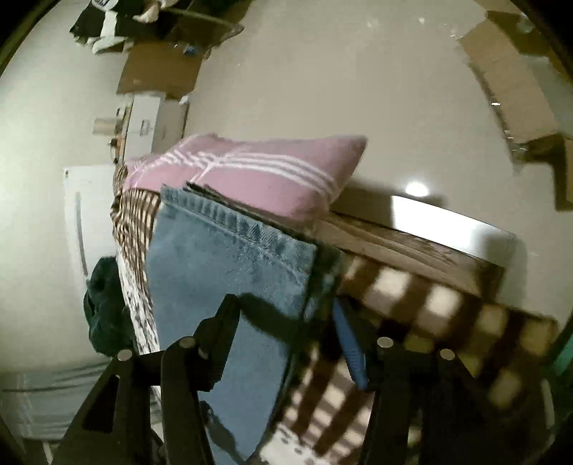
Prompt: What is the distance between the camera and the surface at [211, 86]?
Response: 128.3 centimetres.

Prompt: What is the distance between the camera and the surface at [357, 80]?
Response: 60.2 centimetres.

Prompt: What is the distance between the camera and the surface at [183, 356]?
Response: 6.5 centimetres.

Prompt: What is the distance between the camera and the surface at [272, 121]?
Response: 91.0 centimetres.

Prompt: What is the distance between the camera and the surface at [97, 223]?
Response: 154.6 centimetres.

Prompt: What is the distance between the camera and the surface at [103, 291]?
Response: 144.9 centimetres.

